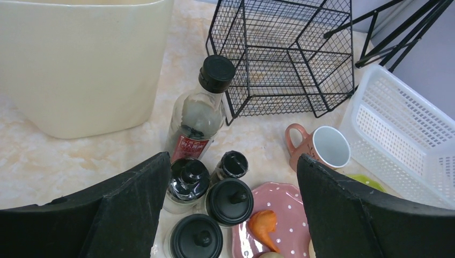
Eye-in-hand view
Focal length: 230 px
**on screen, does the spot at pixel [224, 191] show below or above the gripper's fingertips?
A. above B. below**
B

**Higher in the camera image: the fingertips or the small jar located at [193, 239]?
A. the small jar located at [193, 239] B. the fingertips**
B

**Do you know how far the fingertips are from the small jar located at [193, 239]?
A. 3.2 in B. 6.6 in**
B

